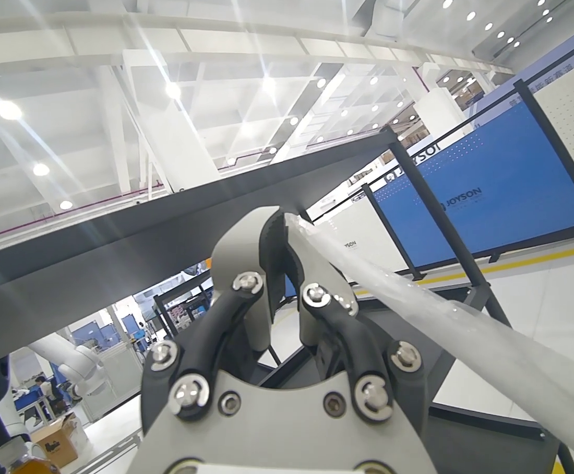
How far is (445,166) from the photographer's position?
2.050m

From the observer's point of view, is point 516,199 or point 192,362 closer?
point 192,362

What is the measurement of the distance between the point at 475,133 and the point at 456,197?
0.526 meters

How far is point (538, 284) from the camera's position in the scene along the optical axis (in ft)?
4.888

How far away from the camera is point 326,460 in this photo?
5.1 cm

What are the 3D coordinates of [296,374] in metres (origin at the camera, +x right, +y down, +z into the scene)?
(0.021, 0.313, 0.574)

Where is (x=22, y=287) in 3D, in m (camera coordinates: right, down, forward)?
(-0.211, 0.041, 0.185)

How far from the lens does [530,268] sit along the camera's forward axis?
1.711 metres

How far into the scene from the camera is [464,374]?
118.9cm

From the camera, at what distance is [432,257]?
2.452 m

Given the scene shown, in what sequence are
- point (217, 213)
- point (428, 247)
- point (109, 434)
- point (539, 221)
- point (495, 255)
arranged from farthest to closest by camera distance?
point (428, 247) → point (495, 255) → point (539, 221) → point (109, 434) → point (217, 213)

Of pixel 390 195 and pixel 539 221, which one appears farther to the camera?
pixel 390 195

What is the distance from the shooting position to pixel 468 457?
0.502m

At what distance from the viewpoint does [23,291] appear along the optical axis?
0.192 meters

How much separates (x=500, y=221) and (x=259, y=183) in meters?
2.366

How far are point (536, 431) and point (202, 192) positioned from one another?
0.760 metres

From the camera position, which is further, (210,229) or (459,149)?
(459,149)

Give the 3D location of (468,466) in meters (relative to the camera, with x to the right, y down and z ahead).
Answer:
(0.376, 0.479, 0.485)

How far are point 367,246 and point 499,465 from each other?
2.577 m

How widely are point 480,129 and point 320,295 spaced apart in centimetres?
235.6

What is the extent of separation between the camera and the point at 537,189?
166.1 centimetres

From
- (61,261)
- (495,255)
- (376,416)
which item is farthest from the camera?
(495,255)

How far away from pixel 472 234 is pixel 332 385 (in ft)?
8.475
